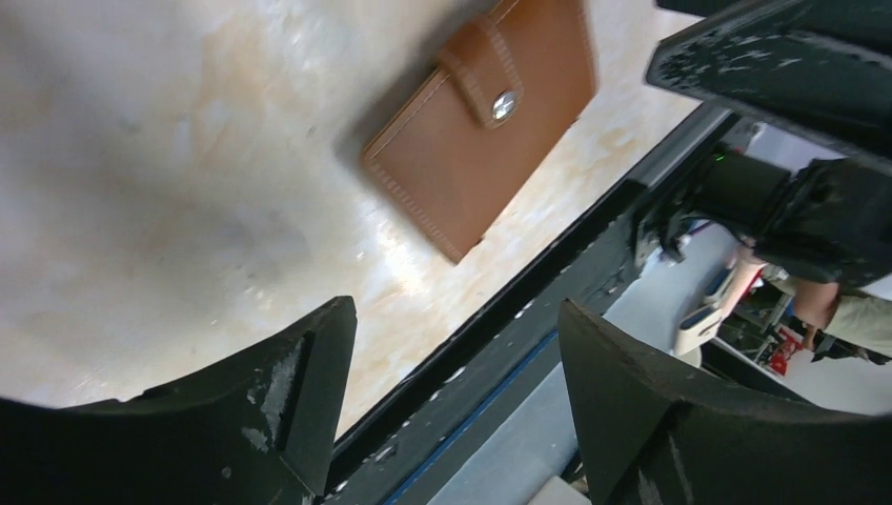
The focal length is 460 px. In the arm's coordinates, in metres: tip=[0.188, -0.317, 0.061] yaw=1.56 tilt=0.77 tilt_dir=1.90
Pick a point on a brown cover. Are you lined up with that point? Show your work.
Brown cover: pixel (450, 158)
Spot straight below the gripper: (367, 245)
Offset right in the picture ≈ 0.030 m
Offset up in the picture ≈ 0.033 m
Picture right, in the arm's axes = (cos(yaw), sin(yaw)) = (cos(1.56), sin(1.56)) = (0.011, 1.000)
Picture up, in the arm's axes = (-sin(yaw), cos(yaw)) = (-1.000, 0.011)
Move = offset right * picture right + offset up * picture up = 0.030 * (0.011, 1.000) + 0.033 * (-1.000, 0.011) = (-0.033, 0.030) m
New position = tip + move = (0.188, -0.317) + (-0.033, 0.030) = (0.155, -0.287) m
Distance to move = sqrt((-0.033)^2 + 0.030^2) = 0.045 m
Lined up (within 0.02 m)? 0.045 >= 0.02, so no
